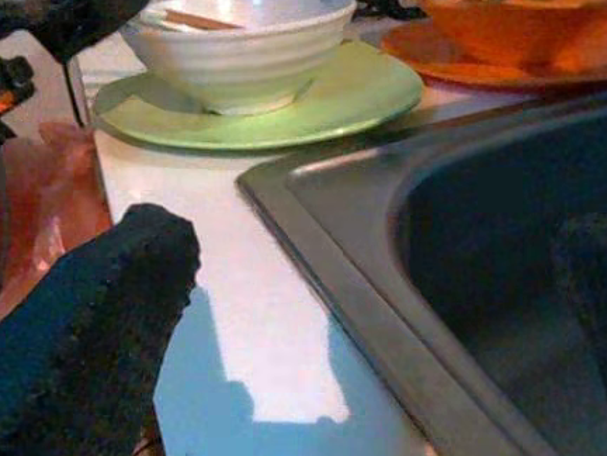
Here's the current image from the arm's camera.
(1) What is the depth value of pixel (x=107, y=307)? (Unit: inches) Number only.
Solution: 2.9
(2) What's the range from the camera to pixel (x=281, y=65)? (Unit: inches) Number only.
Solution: 13.8
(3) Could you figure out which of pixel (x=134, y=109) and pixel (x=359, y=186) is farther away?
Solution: pixel (x=134, y=109)
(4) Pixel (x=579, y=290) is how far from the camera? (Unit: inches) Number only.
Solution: 3.6
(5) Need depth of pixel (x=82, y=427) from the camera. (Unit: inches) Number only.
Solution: 2.7
